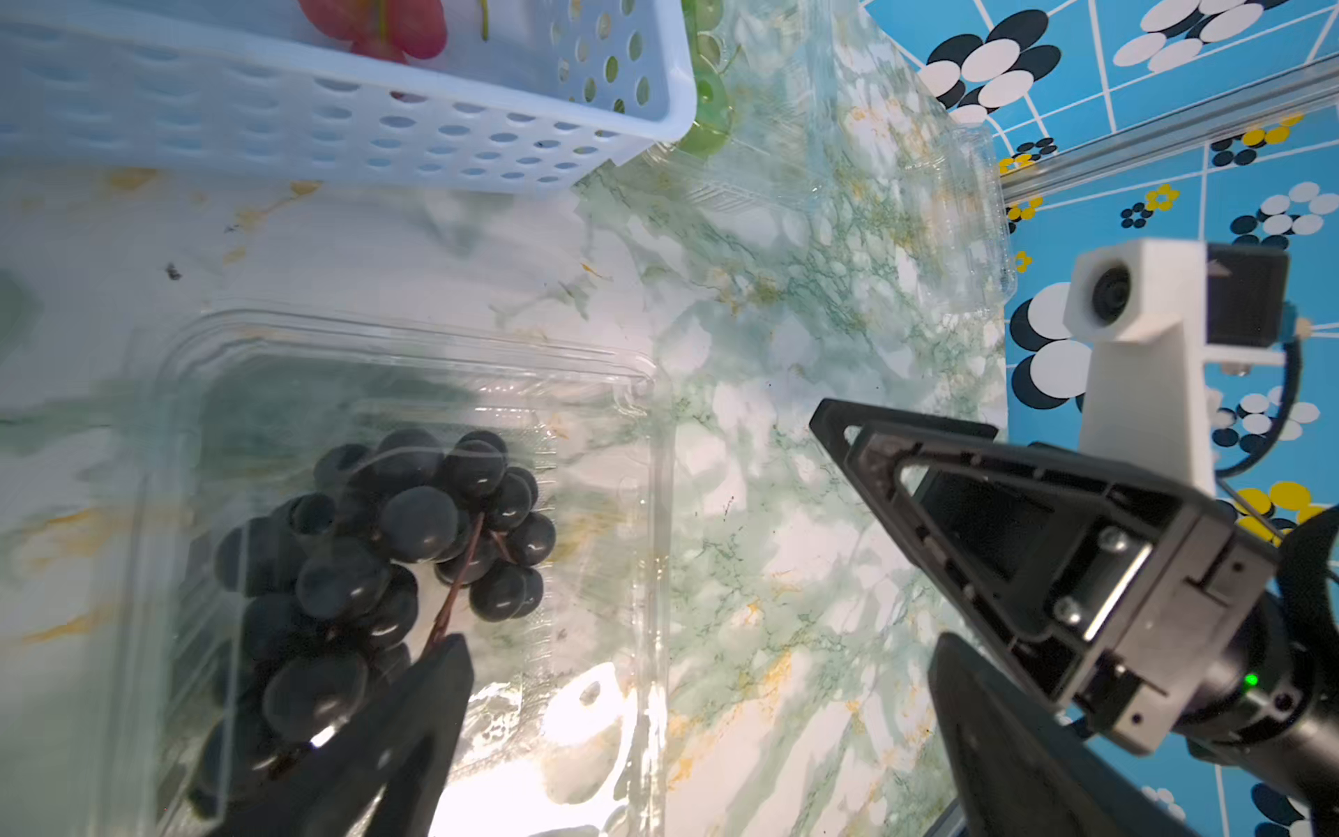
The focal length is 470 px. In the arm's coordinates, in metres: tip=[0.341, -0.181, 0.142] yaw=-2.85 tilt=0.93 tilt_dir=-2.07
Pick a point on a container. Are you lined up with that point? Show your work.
Container: at (137, 82)
Going straight down, the gripper lands at: (504, 575)
Error right in the image ≈ -0.092 m
Error up in the image ≈ 0.109 m
Image right, in the arm's axes = (cos(yaw), sin(yaw)) = (cos(-2.85), sin(-2.85)) = (-0.958, -0.287)
Image up, in the arm's axes = (-sin(yaw), cos(yaw)) = (0.287, -0.958)
Move = error right * image right + error up * image up = -0.092 * (-0.958, -0.287) + 0.109 * (0.287, -0.958) = (0.119, -0.078) m
New position = tip + move = (0.341, -0.181) + (0.119, -0.078) = (0.460, -0.259) m
Distance to move = sqrt(0.119^2 + (-0.078)^2) = 0.142 m
Lined up (within 0.02 m)? 0.142 >= 0.02, so no
